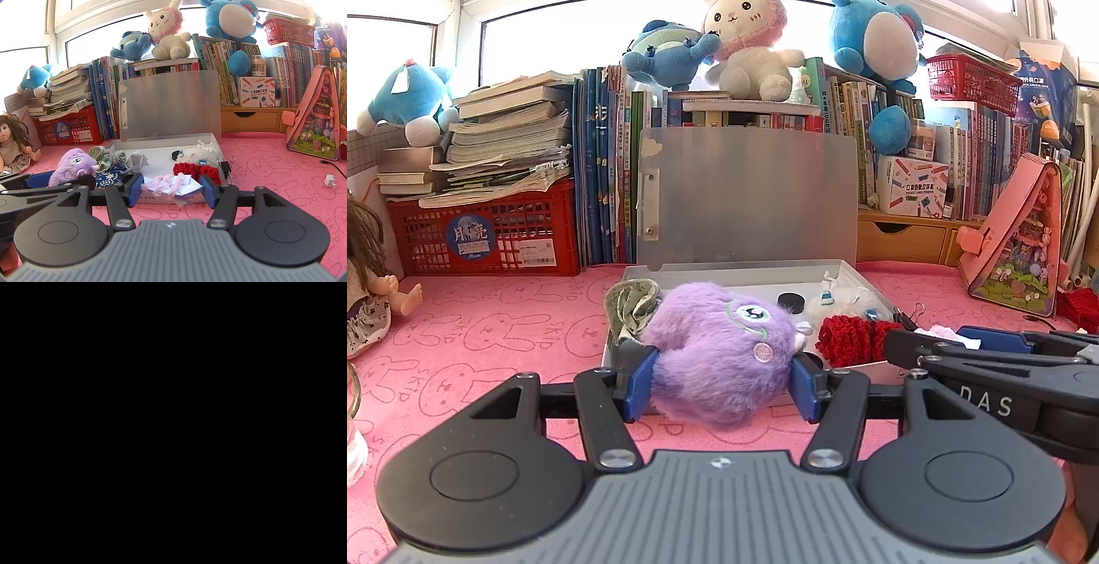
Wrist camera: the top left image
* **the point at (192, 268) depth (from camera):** 35 millimetres.
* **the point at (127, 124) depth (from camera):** 505 millimetres.
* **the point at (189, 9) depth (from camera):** 523 millimetres.
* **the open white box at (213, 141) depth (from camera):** 416 millimetres.
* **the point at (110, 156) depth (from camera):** 349 millimetres.
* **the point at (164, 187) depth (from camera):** 134 millimetres.
